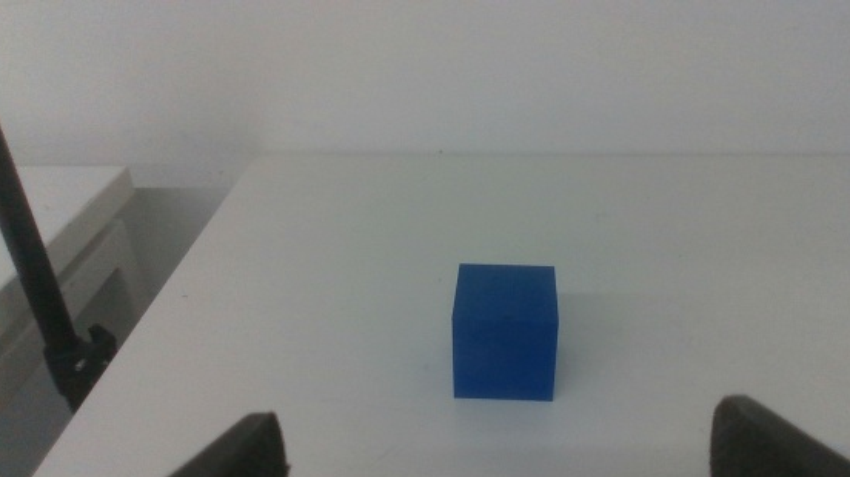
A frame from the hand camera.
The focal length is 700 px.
Q: What distance lies between the blue cube at [504, 317] and the tips of the gripper?
A: The blue cube at [504, 317] is 20.6 cm away.
